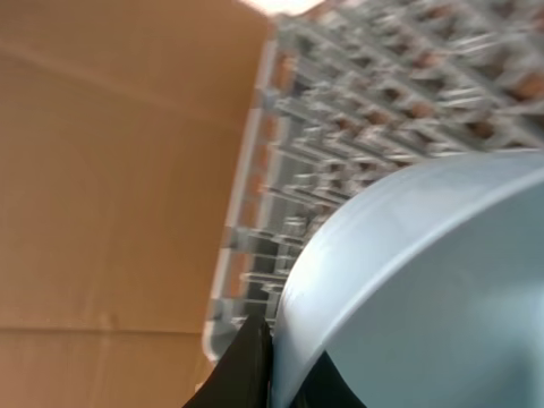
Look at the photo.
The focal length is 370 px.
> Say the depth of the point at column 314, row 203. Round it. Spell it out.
forty-eight centimetres
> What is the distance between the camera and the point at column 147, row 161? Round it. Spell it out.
sixty centimetres
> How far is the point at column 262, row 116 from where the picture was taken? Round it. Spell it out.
fifty centimetres
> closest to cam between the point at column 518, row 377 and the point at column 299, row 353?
the point at column 299, row 353
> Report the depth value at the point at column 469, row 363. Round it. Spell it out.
eleven centimetres
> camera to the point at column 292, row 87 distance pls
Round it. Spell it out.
fifty-one centimetres
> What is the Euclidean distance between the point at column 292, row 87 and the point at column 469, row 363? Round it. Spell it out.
forty-five centimetres
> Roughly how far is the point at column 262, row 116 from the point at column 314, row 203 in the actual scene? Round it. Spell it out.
fourteen centimetres
